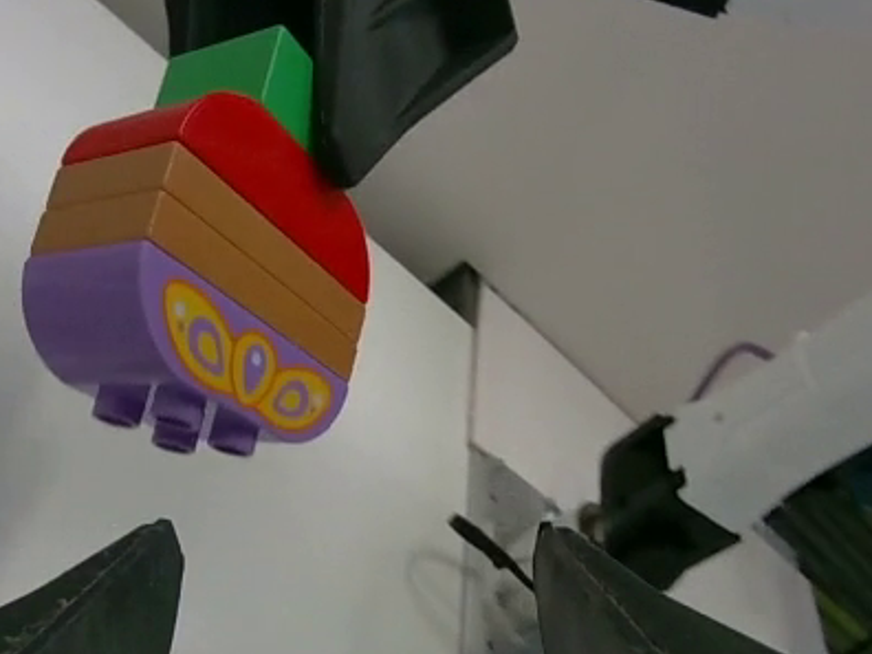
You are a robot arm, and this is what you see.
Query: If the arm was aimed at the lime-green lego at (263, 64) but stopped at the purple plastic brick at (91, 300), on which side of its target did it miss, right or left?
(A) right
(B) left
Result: (B) left
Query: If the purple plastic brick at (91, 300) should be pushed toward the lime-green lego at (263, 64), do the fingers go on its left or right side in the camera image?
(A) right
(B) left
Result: (B) left
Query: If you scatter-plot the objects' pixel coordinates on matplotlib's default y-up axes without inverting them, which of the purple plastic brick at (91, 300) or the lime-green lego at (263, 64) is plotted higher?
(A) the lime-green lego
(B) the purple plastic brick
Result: (B) the purple plastic brick
